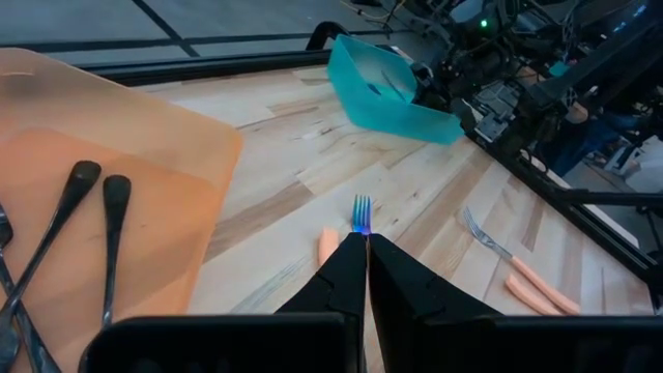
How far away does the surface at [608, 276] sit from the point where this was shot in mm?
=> 592mm
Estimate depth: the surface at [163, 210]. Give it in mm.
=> 291mm
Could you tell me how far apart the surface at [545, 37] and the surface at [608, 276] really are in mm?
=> 429mm
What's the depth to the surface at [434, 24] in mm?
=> 4834mm
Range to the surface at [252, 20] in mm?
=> 2611mm
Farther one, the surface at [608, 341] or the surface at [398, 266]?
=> the surface at [398, 266]
